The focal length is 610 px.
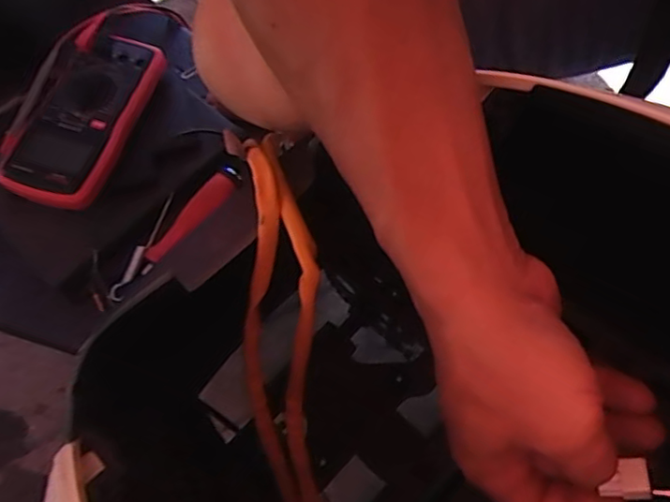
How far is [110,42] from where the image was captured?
0.590 metres

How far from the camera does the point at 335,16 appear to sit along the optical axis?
0.706ft

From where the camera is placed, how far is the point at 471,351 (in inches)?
8.79

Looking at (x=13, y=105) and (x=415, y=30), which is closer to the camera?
(x=415, y=30)

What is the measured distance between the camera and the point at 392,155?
0.726 feet

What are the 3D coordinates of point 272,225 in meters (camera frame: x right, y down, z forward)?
(-0.030, -0.012, 0.300)

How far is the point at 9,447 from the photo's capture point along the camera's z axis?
2.528 feet

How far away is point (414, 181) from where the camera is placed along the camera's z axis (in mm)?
223

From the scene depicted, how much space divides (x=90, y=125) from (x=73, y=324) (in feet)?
0.568

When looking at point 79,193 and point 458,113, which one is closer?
point 458,113

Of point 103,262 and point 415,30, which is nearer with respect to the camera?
point 415,30

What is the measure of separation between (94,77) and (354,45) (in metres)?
0.425

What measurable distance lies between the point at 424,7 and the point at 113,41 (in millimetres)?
453

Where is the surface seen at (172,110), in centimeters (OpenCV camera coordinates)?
(-15.8, -13.8, 61.3)

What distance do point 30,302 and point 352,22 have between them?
45.2 cm

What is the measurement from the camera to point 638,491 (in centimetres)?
24.5

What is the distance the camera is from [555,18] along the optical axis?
348 millimetres

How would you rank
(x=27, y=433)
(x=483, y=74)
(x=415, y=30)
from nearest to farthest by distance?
1. (x=415, y=30)
2. (x=483, y=74)
3. (x=27, y=433)

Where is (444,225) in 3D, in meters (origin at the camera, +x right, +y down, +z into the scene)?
(0.041, -0.010, 0.225)

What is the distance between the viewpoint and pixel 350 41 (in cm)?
21.6

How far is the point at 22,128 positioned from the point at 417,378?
41.7 cm

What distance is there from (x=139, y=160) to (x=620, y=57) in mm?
407

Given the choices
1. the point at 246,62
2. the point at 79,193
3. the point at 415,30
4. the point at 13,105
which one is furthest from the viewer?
the point at 13,105
